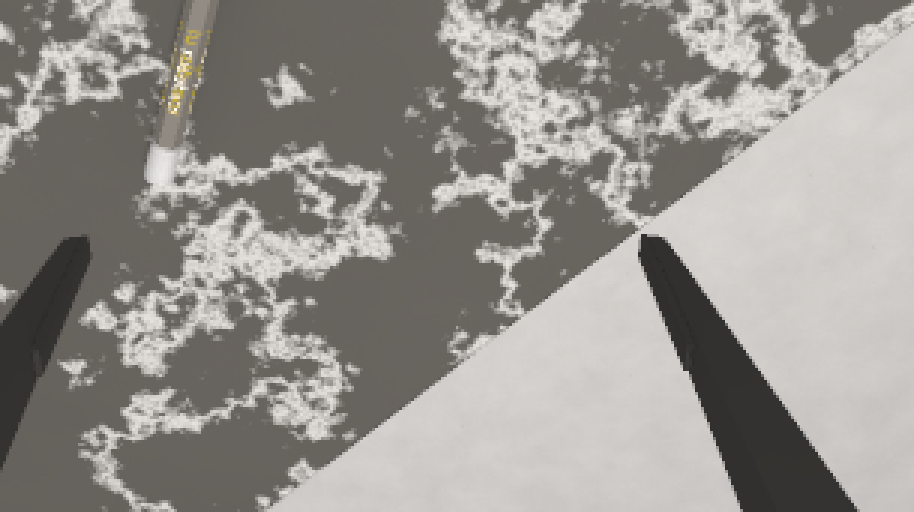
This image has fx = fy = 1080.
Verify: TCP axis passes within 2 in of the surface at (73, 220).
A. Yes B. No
B. No
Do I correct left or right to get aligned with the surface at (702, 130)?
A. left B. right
B. right
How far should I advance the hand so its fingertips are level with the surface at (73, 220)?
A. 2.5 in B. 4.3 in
B. 4.3 in
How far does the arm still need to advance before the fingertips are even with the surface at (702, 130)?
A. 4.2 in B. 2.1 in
A. 4.2 in
